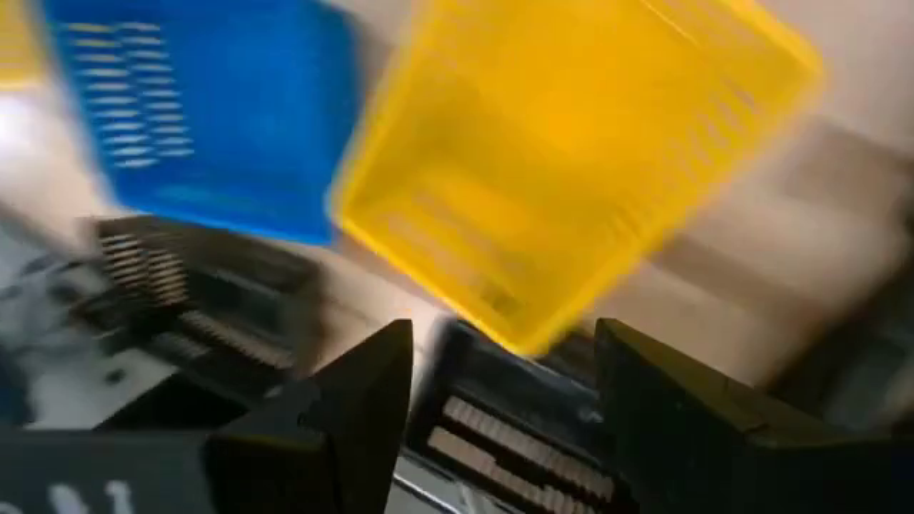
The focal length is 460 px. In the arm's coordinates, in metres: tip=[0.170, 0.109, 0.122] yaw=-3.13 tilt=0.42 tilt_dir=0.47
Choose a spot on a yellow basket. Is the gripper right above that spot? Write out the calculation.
Yellow basket: pixel (569, 113)
Where the gripper would land: (588, 167)
Error right in the picture: about -0.013 m
Error up in the picture: about 0.023 m
Picture right, in the arm's axes = (cos(yaw), sin(yaw)) = (cos(-3.13), sin(-3.13)) = (-1.000, -0.012)
Picture up, in the arm's axes = (-sin(yaw), cos(yaw)) = (0.012, -1.000)
Move = error right * picture right + error up * picture up = -0.013 * (-1.000, -0.012) + 0.023 * (0.012, -1.000) = (0.013, -0.023) m
New position = tip + move = (0.170, 0.109) + (0.013, -0.023) = (0.183, 0.086) m
Distance to move = sqrt(0.013^2 + (-0.023)^2) = 0.026 m
Lined up (within 0.02 m)? 0.026 >= 0.02, so no
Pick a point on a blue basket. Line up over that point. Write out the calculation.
Blue basket: pixel (214, 86)
Where the gripper would land: (588, 167)
Error right in the picture: about -0.212 m
Error up in the picture: about 0.022 m
Picture right, in the arm's axes = (cos(yaw), sin(yaw)) = (cos(-3.13), sin(-3.13)) = (-1.000, -0.012)
Picture up, in the arm's axes = (-sin(yaw), cos(yaw)) = (0.012, -1.000)
Move = error right * picture right + error up * picture up = -0.212 * (-1.000, -0.012) + 0.022 * (0.012, -1.000) = (0.212, -0.019) m
New position = tip + move = (0.170, 0.109) + (0.212, -0.019) = (0.382, 0.090) m
Distance to move = sqrt(0.212^2 + (-0.019)^2) = 0.213 m
Lined up before moving (within 0.02 m)? 0.213 >= 0.02, so no
